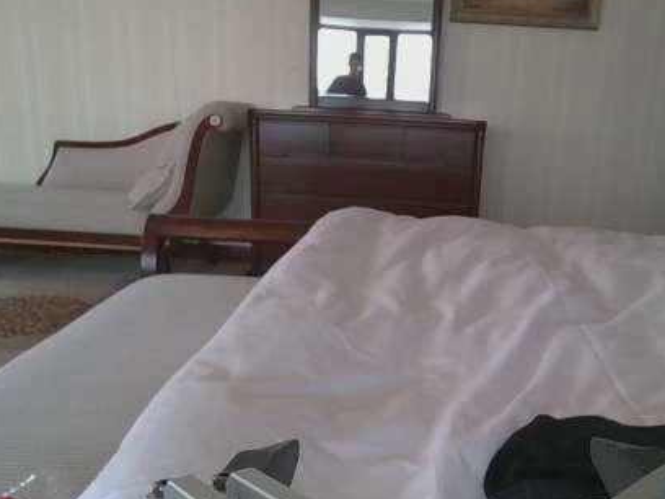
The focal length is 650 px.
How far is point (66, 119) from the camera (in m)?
3.539
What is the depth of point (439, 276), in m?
1.131
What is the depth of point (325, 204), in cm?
321.6
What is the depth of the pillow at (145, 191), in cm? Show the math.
Physical size ≈ 27.8 cm
Edges: (131, 208), (171, 164)
Apparent size = √((171 − 131)² + (208 − 164)²) = 59 px
Depth = focal length × physical size / apparent size = 650 × 27.8 / 59 = 306.3 cm
